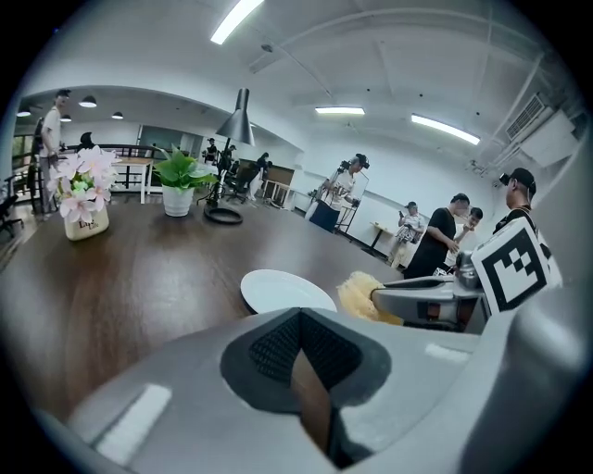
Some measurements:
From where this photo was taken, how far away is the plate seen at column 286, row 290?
about 0.25 metres
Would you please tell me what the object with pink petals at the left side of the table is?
It is a bunch of pink flowers in a pale pot or vase.
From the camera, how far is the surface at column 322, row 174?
about 3.97 metres
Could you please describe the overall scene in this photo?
This is a wide, fisheye view across a table in a large indoor room with white walls and bright ceiling lights. Some decorations and other items are on the table, and a gripper holds something yellowish on the right. Several people are standing around in the background.
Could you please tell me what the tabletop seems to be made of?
The tabletop appears to be made of dark brown wood, or something with a wood-look finish.
